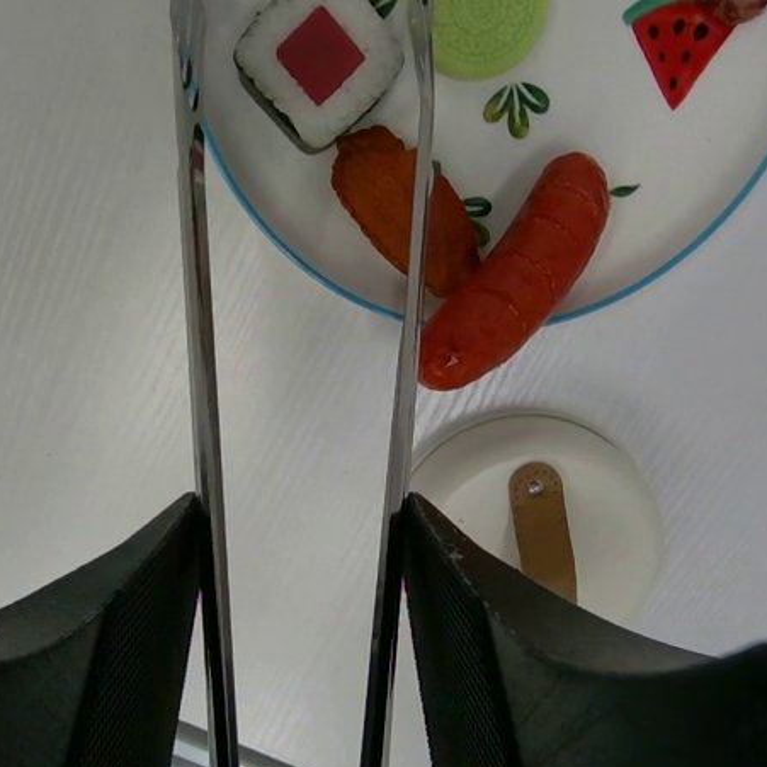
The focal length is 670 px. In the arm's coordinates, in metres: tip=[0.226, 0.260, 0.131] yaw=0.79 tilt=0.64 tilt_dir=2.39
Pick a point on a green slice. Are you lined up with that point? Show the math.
Green slice: pixel (487, 31)
Going straight down, the gripper lands at: (308, 394)
Gap right in the image ≈ 0.059 m
Gap up in the image ≈ 0.127 m
Image right, in the arm's axes = (cos(yaw), sin(yaw)) = (cos(0.79), sin(0.79)) = (0.704, 0.710)
Image up, in the arm's axes = (-sin(yaw), cos(yaw)) = (-0.710, 0.704)
Move = gap right · image right + gap up · image up = 0.059 · (0.704, 0.710) + 0.127 · (-0.710, 0.704) = (-0.049, 0.131) m
New position = tip + move = (0.226, 0.260) + (-0.049, 0.131) = (0.177, 0.391) m
Length of the move = √((-0.049)² + 0.131²) = 0.140 m
Lined up (within 0.02 m)? 0.140 ≥ 0.02, so no
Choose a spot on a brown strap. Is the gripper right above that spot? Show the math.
Brown strap: pixel (546, 511)
Going straight down, the gripper lands at: (308, 394)
Gap right in the image ≈ 0.089 m
Gap up in the image ≈ -0.037 m
Image right, in the arm's axes = (cos(yaw), sin(yaw)) = (cos(0.79), sin(0.79)) = (0.704, 0.710)
Image up, in the arm's axes = (-sin(yaw), cos(yaw)) = (-0.710, 0.704)
Move = gap right · image right + gap up · image up = 0.089 · (0.704, 0.710) + (-0.037) · (-0.710, 0.704) = (0.089, 0.037) m
New position = tip + move = (0.226, 0.260) + (0.089, 0.037) = (0.315, 0.297) m
Length of the move = √(0.089² + 0.037²) = 0.096 m
Lined up (within 0.02 m)? 0.096 ≥ 0.02, so no
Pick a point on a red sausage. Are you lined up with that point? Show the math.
Red sausage: pixel (521, 272)
Going straight down, the gripper lands at: (308, 394)
Gap right in the image ≈ 0.068 m
Gap up in the image ≈ 0.049 m
Image right, in the arm's axes = (cos(yaw), sin(yaw)) = (cos(0.79), sin(0.79)) = (0.704, 0.710)
Image up, in the arm's axes = (-sin(yaw), cos(yaw)) = (-0.710, 0.704)
Move = gap right · image right + gap up · image up = 0.068 · (0.704, 0.710) + 0.049 · (-0.710, 0.704) = (0.013, 0.083) m
New position = tip + move = (0.226, 0.260) + (0.013, 0.083) = (0.239, 0.343) m
Length of the move = √(0.013² + 0.083²) = 0.084 m
Lined up (within 0.02 m)? 0.084 ≥ 0.02, so no
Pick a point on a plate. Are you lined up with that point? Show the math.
Plate: pixel (589, 102)
Going straight down, the gripper lands at: (308, 394)
Gap right in the image ≈ 0.096 m
Gap up in the image ≈ 0.106 m
Image right, in the arm's axes = (cos(yaw), sin(yaw)) = (cos(0.79), sin(0.79)) = (0.704, 0.710)
Image up, in the arm's axes = (-sin(yaw), cos(yaw)) = (-0.710, 0.704)
Move = gap right · image right + gap up · image up = 0.096 · (0.704, 0.710) + 0.106 · (-0.710, 0.704) = (-0.008, 0.143) m
New position = tip + move = (0.226, 0.260) + (-0.008, 0.143) = (0.218, 0.403) m
Length of the move = √((-0.008)² + 0.143²) = 0.143 m
Lined up (within 0.02 m)? 0.143 ≥ 0.02, so no
